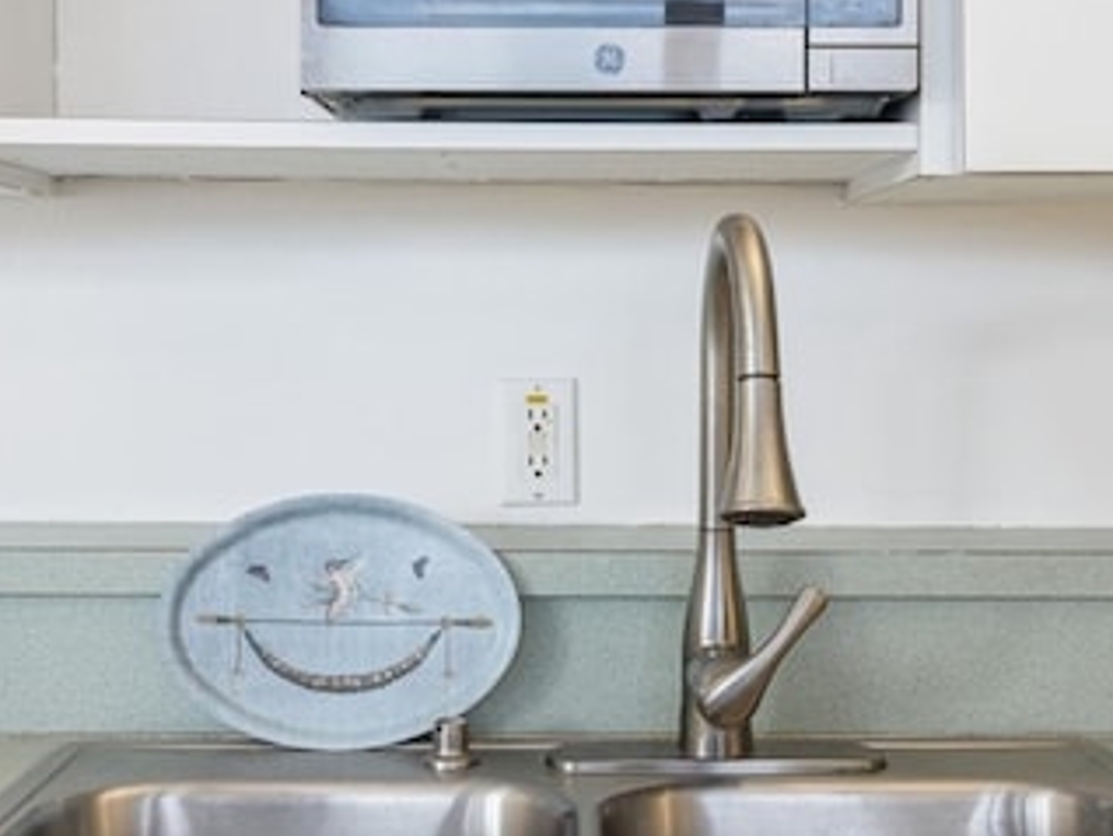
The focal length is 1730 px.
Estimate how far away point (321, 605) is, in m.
1.380
